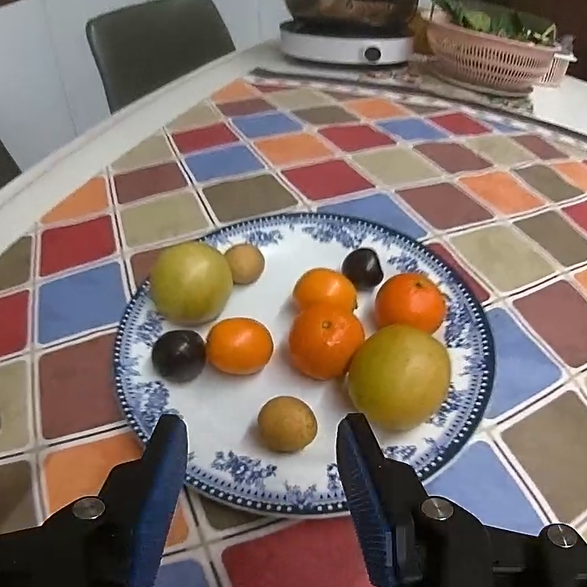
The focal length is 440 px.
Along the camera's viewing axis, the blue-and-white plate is 19.2 cm out.
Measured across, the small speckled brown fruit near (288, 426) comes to 2.7 cm.
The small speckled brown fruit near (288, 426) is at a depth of 19.3 cm.
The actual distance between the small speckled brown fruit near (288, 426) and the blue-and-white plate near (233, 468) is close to 3.2 cm.
